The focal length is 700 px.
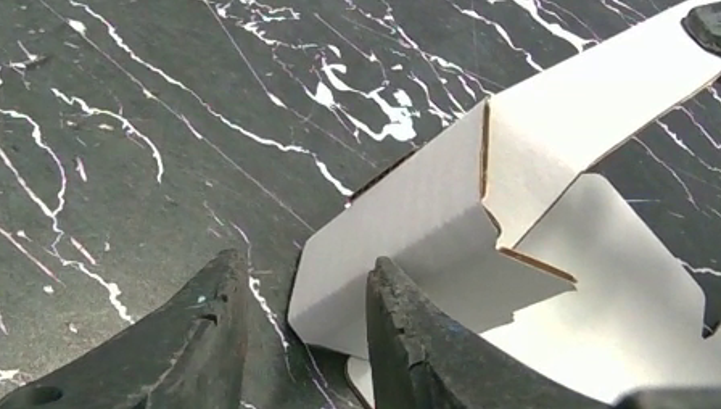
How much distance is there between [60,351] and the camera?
0.15 metres

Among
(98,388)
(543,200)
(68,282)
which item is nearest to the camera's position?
(98,388)

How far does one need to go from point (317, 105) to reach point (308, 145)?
0.061 ft

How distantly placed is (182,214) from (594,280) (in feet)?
0.49

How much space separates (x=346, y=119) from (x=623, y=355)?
122 millimetres

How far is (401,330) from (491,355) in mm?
13

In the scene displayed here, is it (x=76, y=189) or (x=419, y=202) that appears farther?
(x=76, y=189)

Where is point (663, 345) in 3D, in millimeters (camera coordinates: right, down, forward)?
(107, 50, 253)

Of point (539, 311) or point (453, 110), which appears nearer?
point (539, 311)

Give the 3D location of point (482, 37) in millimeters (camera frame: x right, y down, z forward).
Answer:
(52, -73, 305)

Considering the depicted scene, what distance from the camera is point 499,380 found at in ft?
0.27

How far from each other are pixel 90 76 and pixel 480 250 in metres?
0.13

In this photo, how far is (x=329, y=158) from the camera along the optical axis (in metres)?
0.23

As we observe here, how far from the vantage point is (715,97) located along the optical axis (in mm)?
381

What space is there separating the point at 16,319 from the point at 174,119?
0.07 metres

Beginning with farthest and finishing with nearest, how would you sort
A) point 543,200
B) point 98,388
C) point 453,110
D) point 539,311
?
point 453,110 > point 539,311 > point 543,200 > point 98,388

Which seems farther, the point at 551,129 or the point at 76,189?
the point at 76,189

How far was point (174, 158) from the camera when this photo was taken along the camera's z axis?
0.645 ft

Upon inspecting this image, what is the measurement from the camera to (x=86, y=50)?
20.1cm

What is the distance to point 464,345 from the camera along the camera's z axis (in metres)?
0.10

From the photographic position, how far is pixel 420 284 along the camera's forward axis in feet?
0.49

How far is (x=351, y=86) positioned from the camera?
249 millimetres

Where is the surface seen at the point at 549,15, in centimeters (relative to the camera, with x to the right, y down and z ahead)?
(9.2, -9.3, 34.4)
